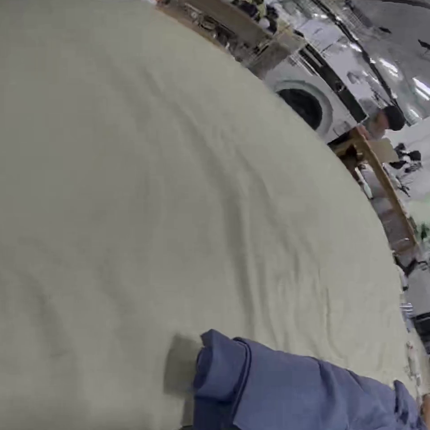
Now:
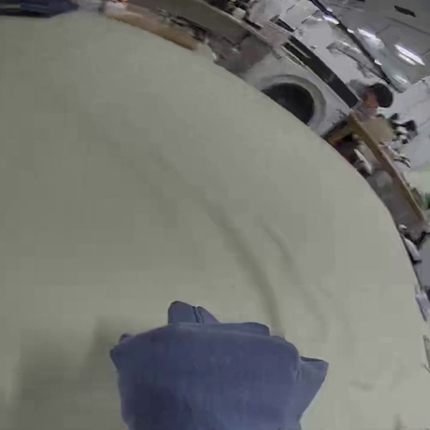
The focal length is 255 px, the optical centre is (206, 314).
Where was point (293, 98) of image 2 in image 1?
[306, 106]
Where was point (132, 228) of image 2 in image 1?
[103, 107]
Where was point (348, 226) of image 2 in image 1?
[339, 207]
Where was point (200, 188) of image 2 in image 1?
[185, 107]
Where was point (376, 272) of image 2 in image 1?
[364, 260]
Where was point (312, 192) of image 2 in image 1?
[304, 164]
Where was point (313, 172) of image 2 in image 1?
[309, 153]
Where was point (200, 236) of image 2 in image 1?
[173, 134]
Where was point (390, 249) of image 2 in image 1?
[380, 251]
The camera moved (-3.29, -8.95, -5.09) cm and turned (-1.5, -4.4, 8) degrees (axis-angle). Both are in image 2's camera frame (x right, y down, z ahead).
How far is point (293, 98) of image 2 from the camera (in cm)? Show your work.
Match in image 1: (306, 106)
Lens distortion: too large to triangulate
Depth: about 101.8 cm
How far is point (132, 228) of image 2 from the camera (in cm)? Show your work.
Match in image 1: (103, 107)
Lens distortion: too large to triangulate
Depth: about 21.0 cm
